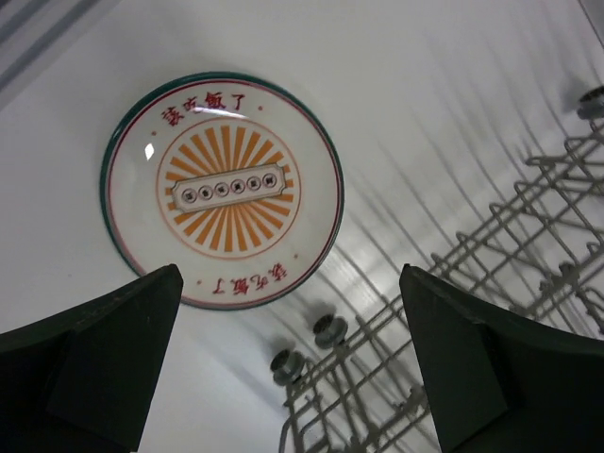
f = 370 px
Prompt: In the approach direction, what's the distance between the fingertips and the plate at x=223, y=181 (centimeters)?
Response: 15.0 cm

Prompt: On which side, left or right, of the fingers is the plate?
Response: left

